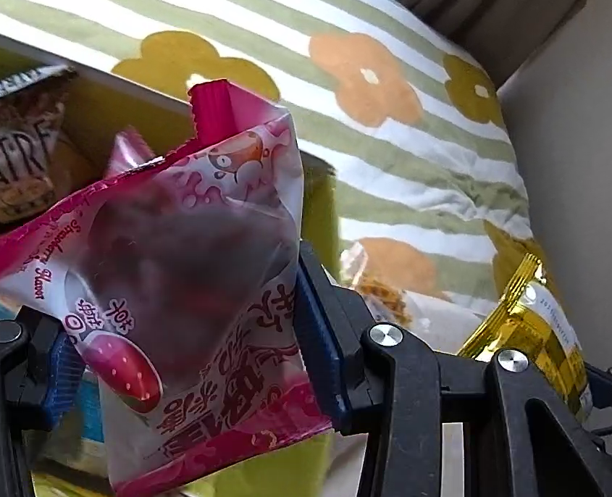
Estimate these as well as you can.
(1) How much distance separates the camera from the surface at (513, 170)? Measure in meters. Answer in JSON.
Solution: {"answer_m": 1.010}
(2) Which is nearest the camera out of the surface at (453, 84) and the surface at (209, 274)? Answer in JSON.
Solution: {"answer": "surface at (209, 274)"}
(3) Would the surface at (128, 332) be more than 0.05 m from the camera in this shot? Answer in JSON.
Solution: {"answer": true}
